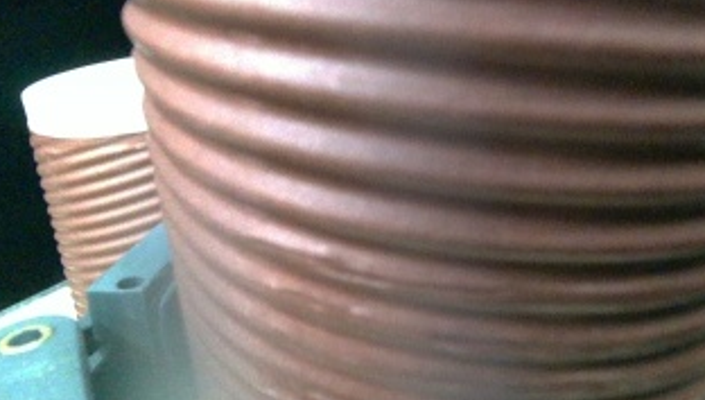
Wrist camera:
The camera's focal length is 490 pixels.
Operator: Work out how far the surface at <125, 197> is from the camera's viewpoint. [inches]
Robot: 5.1 inches
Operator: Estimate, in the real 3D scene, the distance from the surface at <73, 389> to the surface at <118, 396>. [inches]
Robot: 0.6 inches
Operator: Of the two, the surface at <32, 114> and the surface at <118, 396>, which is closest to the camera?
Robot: the surface at <118, 396>
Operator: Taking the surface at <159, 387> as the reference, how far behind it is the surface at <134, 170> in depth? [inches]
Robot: 2.2 inches
